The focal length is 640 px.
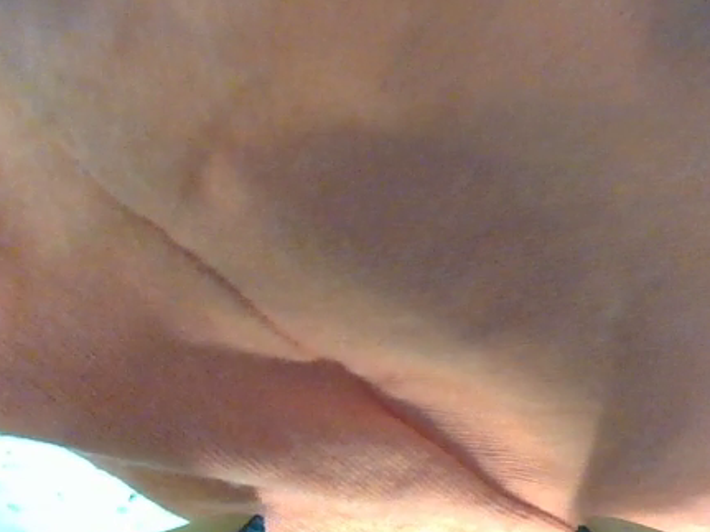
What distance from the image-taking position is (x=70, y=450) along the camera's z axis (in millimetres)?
101

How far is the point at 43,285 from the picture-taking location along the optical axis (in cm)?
9.0

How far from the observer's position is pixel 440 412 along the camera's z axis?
94 mm

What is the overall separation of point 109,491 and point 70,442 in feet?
0.043

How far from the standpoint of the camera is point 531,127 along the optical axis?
2.91 inches

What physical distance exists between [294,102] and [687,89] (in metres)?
0.044

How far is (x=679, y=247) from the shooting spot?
79 mm

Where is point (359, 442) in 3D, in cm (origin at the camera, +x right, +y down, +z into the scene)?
(0.1, 2.6, 9.4)

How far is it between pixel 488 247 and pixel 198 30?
4.2 centimetres

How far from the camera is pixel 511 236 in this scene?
80mm

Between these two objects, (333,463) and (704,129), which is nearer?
(704,129)

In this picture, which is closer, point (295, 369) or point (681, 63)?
point (681, 63)

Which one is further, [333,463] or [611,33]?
[333,463]

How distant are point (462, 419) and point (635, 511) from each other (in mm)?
35

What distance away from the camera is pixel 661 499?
3.86 inches

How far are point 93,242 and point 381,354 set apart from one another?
0.041m

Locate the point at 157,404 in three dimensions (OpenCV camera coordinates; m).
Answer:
(-0.029, 0.020, 0.094)

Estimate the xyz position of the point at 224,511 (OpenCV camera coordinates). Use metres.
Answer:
(-0.022, 0.041, 0.105)

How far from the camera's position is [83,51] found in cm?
7.6

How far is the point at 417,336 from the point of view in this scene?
8.8cm
